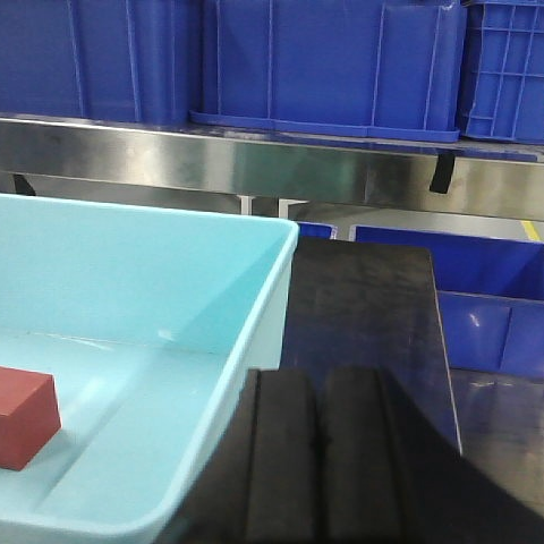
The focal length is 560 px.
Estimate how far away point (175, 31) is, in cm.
63.5
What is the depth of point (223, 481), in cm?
8.1
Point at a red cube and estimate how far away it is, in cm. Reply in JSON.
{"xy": [5, 418], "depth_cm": 26.1}
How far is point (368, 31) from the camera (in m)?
0.681
